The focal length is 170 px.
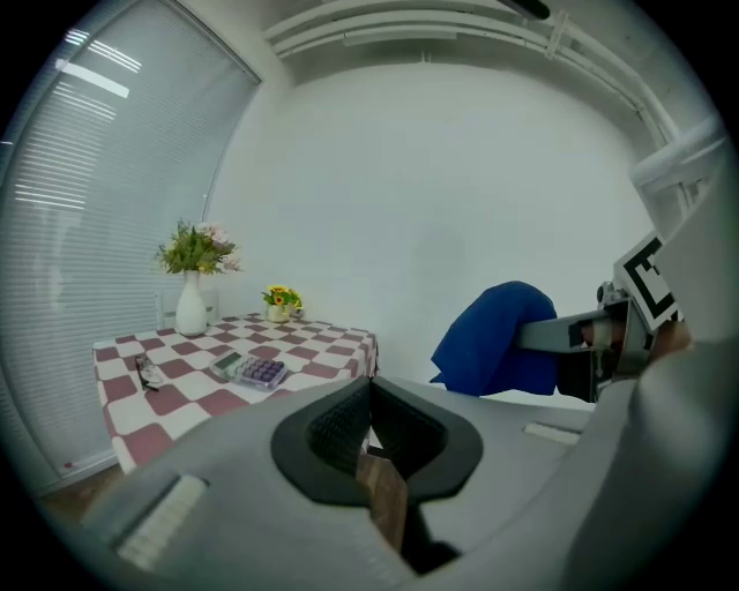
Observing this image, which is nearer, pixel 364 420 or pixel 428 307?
pixel 364 420

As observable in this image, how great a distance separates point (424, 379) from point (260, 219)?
122.4 centimetres

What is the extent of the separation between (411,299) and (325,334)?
0.387 m

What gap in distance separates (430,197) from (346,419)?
2.760ft

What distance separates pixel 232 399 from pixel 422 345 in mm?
694

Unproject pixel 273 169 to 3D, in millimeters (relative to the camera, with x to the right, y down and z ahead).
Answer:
(-592, -776, 874)

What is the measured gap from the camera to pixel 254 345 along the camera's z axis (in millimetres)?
449

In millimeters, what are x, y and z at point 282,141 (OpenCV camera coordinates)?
(-566, -1006, 866)

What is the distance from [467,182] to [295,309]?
985mm

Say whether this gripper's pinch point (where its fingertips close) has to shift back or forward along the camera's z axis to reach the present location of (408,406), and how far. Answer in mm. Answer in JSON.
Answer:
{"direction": "back", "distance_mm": 39}

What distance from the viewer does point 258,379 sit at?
27.0 cm

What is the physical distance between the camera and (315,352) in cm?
48.0

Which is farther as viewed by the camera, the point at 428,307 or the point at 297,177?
the point at 297,177

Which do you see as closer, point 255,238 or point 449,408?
point 449,408

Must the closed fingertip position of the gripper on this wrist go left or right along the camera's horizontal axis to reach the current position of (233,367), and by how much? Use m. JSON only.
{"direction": "left", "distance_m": 0.277}

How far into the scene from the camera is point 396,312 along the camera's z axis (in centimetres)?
75.2

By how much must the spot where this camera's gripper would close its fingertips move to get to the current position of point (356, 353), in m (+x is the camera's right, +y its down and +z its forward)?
(-0.043, 0.132, 0.401)

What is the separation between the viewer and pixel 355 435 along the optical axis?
8.2 cm

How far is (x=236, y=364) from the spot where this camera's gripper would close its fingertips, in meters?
0.350

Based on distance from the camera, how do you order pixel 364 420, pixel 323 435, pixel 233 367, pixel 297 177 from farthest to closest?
pixel 297 177 → pixel 233 367 → pixel 364 420 → pixel 323 435

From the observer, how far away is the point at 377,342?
0.771 metres

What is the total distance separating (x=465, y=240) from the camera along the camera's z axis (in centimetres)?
67.2

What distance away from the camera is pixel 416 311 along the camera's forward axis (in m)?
0.734

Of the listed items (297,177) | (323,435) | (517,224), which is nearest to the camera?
(323,435)

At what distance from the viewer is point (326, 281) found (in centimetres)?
81.4

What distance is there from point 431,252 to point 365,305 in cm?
37.1

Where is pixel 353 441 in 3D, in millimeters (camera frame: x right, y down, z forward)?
(-8, 84, 80)
